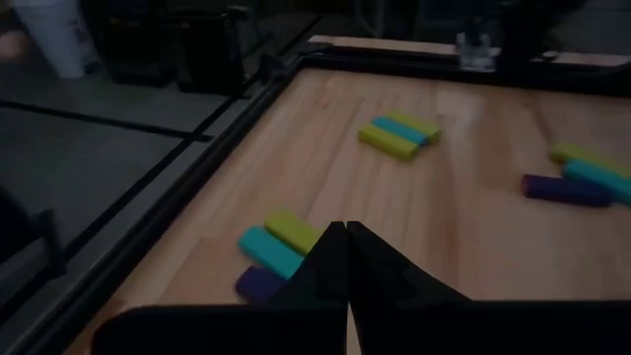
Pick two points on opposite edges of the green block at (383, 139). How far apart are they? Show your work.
Physical size ≈ 7.6 cm
Opposite edges: (361, 129), (414, 154)
Size in pixels = √((414 − 361)² + (154 − 129)²) = 59 px
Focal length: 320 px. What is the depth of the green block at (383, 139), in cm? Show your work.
Distance from the camera = focal length × physical size / size in pixels = 320 × 7.6 / 59 = 41.2 cm
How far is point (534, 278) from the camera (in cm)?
26.4
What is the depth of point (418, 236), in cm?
30.2
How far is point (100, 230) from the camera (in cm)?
141.5
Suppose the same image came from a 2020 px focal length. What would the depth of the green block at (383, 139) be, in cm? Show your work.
Distance from the camera = focal length × physical size / size in pixels = 2020 × 7.6 / 59 = 260.2 cm
